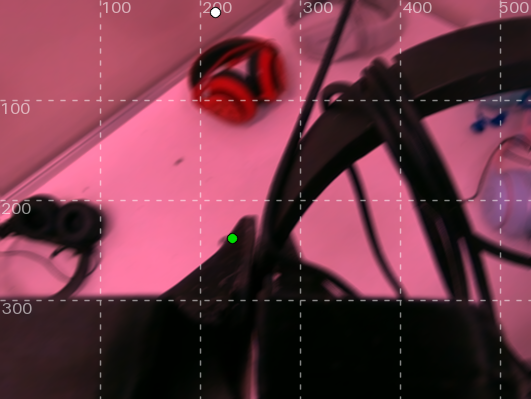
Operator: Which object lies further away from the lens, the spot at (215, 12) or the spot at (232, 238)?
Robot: the spot at (215, 12)
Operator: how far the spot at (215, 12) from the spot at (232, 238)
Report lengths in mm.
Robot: 742 millimeters
